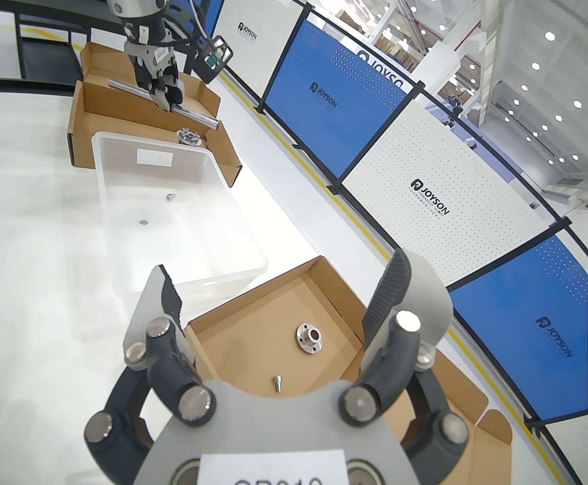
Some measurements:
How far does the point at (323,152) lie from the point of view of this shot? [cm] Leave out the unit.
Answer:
145.1
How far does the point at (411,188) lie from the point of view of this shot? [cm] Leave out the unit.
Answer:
120.5
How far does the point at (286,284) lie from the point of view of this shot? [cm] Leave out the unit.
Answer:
44.1
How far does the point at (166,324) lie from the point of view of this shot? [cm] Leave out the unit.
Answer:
7.8
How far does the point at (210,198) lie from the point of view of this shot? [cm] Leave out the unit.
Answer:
45.1
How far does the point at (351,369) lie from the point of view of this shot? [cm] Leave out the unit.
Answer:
37.5
